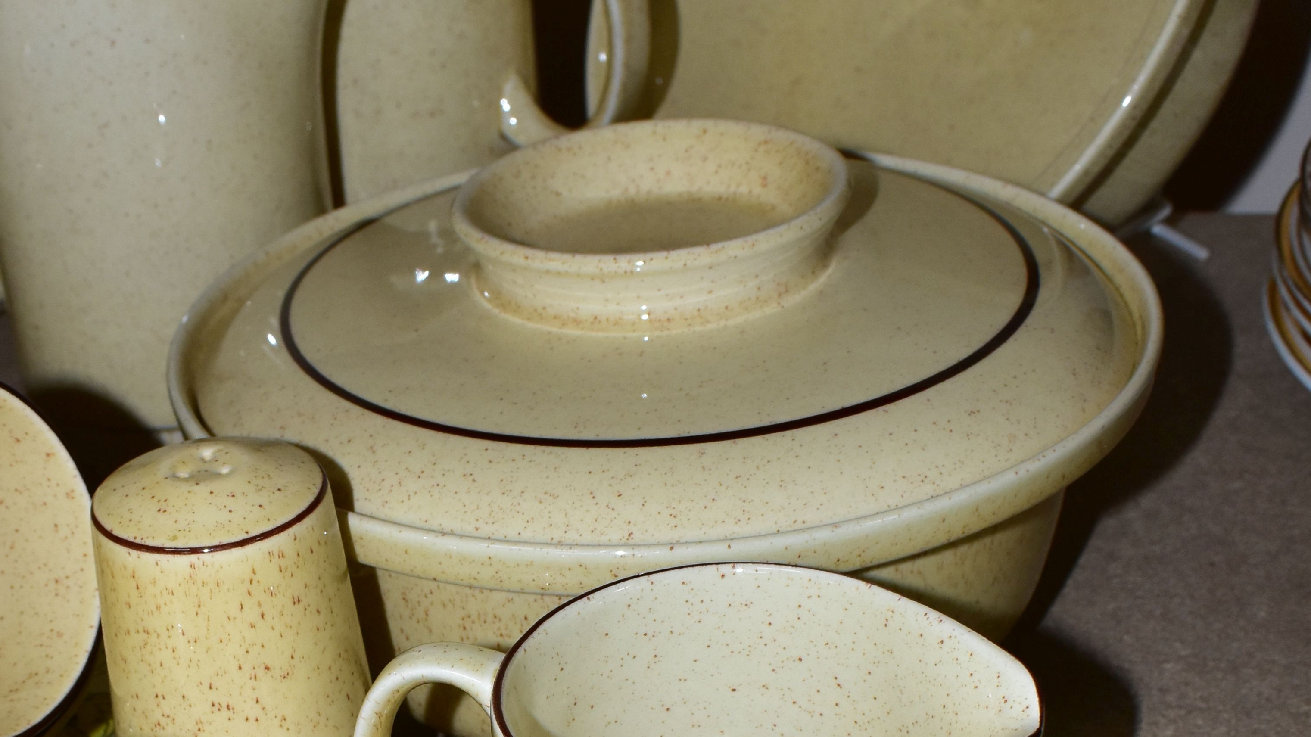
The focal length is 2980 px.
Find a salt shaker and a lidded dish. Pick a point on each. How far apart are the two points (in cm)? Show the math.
Salt shaker: pixel (242, 667), depth ≈ 63.6 cm
Lidded dish: pixel (684, 369), depth ≈ 65.9 cm
Difference in the image plane ≈ 11.7 cm
Depth difference = 65.9 - 63.6 = 2.3 cm
Distance = sqrt(difference in the image plane^2 + depth difference^2) = sqrt(11.7^2 + 2.3^2) = 11.9 cm
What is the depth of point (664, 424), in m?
0.642
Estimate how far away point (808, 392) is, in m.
0.646
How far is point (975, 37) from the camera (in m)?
0.843
